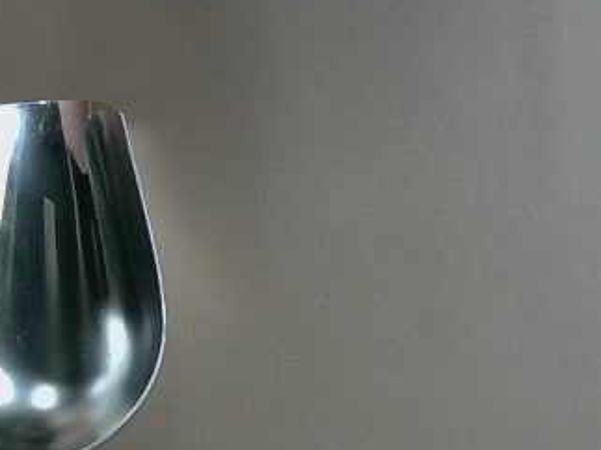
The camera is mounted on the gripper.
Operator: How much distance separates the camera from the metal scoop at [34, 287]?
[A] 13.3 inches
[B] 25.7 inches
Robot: [A] 13.3 inches
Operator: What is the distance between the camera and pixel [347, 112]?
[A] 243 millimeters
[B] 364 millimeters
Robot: [B] 364 millimeters
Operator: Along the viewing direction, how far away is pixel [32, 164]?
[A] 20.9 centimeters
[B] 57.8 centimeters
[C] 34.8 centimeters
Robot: [C] 34.8 centimeters
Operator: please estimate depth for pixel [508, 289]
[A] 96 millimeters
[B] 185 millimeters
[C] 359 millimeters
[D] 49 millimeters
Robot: [C] 359 millimeters
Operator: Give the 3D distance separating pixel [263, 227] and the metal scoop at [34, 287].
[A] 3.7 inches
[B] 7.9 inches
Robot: [A] 3.7 inches
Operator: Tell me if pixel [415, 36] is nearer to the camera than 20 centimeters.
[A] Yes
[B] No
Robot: [B] No
